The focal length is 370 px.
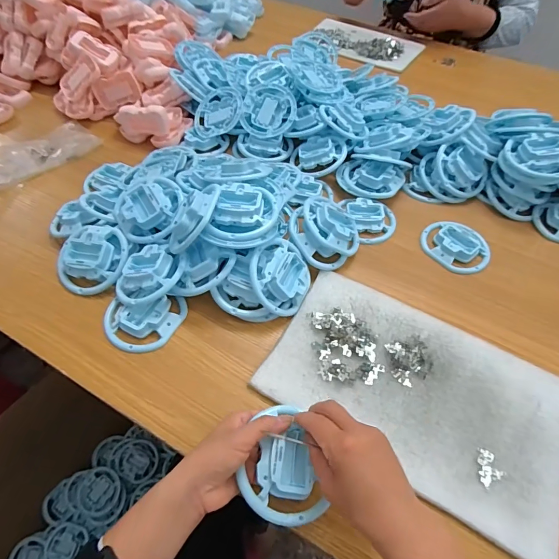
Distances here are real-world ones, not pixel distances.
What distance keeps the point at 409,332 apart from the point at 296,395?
0.568ft

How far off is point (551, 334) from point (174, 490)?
1.657 feet

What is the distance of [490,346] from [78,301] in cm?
54.3

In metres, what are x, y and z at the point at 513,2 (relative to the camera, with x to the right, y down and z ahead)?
(0.632, -0.750, 0.993)

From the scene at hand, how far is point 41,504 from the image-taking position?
0.872m

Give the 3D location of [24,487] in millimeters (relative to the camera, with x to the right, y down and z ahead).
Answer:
(-575, 469, 827)

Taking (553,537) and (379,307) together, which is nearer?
(553,537)

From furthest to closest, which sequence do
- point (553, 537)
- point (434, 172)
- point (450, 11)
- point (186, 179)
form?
1. point (450, 11)
2. point (434, 172)
3. point (186, 179)
4. point (553, 537)

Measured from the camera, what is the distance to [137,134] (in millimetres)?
694

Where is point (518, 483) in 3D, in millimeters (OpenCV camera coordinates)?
(246, 209, 377)

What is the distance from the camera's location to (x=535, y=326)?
505 mm

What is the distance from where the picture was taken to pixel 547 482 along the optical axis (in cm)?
37.9

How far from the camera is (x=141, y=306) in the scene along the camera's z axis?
47.0 cm

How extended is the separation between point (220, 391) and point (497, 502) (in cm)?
30.8

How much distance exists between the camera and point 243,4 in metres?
1.024

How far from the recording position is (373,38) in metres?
0.974

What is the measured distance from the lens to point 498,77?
2.946 feet

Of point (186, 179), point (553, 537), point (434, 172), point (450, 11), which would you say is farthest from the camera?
point (450, 11)

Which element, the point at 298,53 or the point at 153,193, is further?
the point at 298,53

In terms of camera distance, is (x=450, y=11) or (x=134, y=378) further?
(x=450, y=11)

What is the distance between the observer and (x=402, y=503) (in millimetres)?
276

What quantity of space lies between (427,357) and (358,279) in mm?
144

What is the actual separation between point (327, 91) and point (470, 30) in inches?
24.47
